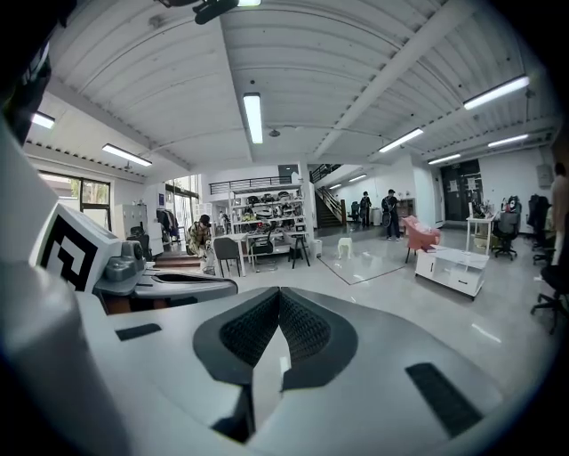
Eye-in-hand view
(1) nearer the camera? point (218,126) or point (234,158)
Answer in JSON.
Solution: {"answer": "point (218,126)"}
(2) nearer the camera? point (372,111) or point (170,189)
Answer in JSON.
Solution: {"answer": "point (372,111)"}
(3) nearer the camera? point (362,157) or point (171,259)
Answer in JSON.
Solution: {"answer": "point (171,259)"}
